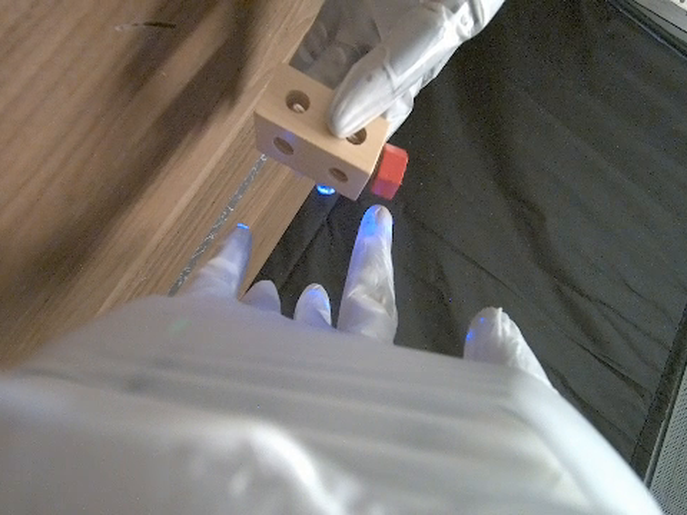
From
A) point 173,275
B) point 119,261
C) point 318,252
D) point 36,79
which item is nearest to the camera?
point 36,79

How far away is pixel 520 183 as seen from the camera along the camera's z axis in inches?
28.30

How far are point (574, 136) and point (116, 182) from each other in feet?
3.011

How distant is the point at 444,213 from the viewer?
67.5cm

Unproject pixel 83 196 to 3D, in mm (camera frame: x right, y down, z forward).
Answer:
(-151, -32, 181)

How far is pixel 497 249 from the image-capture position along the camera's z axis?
2.213 ft

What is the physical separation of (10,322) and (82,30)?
0.499 feet

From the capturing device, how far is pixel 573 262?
694mm

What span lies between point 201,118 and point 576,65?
954mm

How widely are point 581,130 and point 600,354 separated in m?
0.475

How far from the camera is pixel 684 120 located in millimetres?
829

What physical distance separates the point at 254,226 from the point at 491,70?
0.684 m

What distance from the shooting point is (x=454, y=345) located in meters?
0.615

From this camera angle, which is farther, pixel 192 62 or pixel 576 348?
pixel 576 348

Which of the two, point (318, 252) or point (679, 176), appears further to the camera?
point (679, 176)

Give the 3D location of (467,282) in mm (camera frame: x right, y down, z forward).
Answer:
(249, 47, 647)

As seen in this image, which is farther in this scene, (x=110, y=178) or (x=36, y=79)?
(x=110, y=178)

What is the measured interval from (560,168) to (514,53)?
28.5cm

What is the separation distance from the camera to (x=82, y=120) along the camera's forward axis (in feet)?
0.525

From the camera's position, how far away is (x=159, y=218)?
25.4cm

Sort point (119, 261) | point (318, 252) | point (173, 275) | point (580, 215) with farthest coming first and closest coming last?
point (580, 215), point (318, 252), point (173, 275), point (119, 261)

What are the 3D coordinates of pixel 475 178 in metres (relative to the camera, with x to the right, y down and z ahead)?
(0.287, -0.159, 0.706)

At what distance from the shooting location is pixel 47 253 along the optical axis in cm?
17.8
